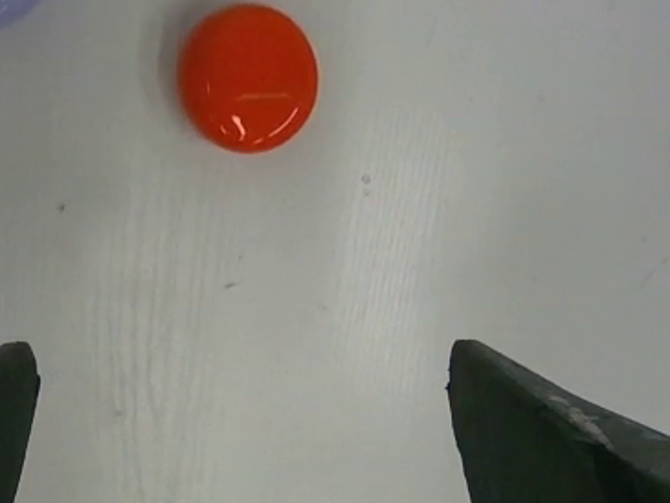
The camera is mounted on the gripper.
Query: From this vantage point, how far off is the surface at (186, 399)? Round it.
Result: Roughly 27 cm
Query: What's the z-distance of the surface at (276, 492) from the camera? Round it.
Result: Roughly 30 cm
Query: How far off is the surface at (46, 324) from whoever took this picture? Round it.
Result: Roughly 23 cm
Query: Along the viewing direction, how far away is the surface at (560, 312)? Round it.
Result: Roughly 35 cm
